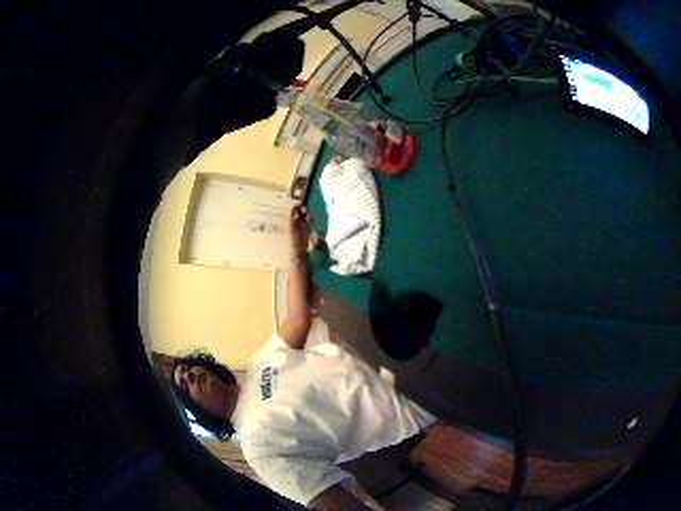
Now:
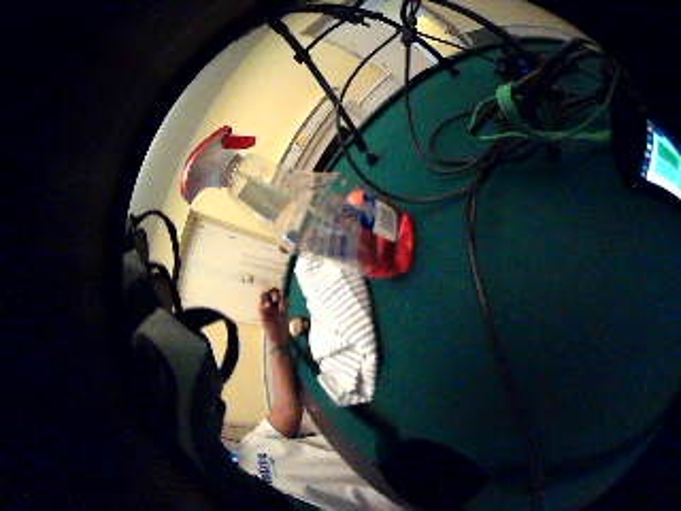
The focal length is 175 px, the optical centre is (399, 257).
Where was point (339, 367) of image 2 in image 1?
[351, 244]
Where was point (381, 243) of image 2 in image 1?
[390, 145]
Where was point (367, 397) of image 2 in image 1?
[368, 266]
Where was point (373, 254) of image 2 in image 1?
[384, 153]
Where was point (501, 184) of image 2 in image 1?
[475, 111]
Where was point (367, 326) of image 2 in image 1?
[375, 208]
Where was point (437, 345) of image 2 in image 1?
[424, 208]
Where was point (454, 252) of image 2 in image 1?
[439, 151]
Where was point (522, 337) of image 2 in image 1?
[479, 192]
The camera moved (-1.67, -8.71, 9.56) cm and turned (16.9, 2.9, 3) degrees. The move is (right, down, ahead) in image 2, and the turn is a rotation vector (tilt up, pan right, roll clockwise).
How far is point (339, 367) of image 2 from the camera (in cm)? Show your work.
In image 1: (351, 244)
Lens distortion: too large to triangulate
Estimated depth ≈ 22.0 cm
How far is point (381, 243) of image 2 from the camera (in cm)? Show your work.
In image 1: (390, 145)
Lens distortion: too large to triangulate
Estimated depth ≈ 18.8 cm
